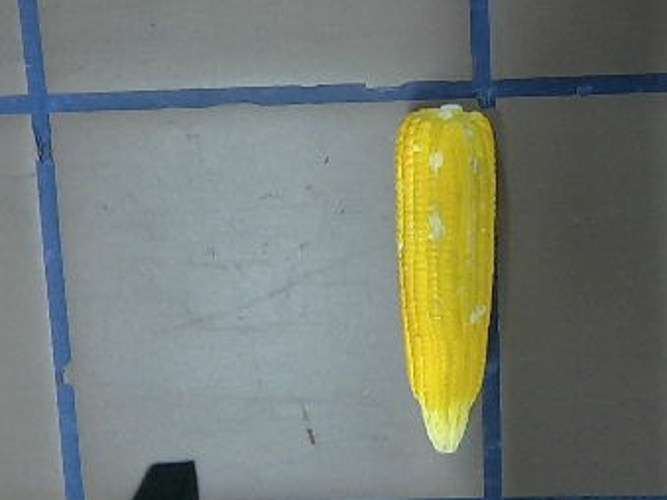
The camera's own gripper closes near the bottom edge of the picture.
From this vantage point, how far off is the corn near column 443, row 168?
Its depth is about 436 mm.
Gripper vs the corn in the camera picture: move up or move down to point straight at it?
It's up.
